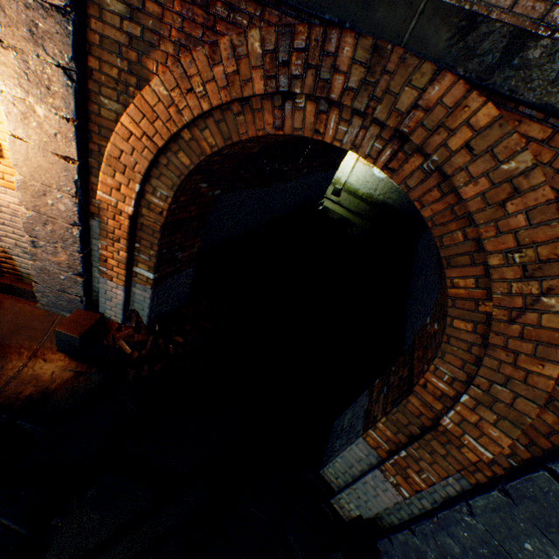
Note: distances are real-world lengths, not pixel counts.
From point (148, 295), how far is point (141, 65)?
8.74 feet

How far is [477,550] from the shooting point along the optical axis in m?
2.35

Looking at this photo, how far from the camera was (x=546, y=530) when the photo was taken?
1.99 metres

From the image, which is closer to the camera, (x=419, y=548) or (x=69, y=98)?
(x=69, y=98)

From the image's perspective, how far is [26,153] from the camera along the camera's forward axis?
2.80 metres

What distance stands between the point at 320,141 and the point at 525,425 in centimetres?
764

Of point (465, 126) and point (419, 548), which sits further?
point (419, 548)

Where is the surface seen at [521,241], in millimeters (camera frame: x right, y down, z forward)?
(1539, -242, 1781)

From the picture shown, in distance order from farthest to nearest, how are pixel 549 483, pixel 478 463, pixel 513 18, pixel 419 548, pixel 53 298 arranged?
pixel 53 298, pixel 419 548, pixel 478 463, pixel 549 483, pixel 513 18

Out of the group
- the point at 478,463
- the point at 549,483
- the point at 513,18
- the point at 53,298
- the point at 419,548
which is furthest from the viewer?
the point at 53,298

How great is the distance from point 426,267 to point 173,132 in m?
7.56

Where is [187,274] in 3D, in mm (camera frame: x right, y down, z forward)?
(-1468, -77, 4453)

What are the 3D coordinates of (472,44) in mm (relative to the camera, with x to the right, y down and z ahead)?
(1128, -1367, 1629)

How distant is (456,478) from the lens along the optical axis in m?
2.56

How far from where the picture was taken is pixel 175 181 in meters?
2.95

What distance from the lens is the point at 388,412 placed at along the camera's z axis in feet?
9.70

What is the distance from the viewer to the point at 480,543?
7.63 feet

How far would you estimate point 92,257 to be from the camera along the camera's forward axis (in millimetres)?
3695

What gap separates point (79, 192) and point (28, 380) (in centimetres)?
255

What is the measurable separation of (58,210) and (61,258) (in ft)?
2.20

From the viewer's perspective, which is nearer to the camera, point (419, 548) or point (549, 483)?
point (549, 483)

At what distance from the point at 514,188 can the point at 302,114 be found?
1.59 m

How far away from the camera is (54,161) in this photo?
2826 millimetres
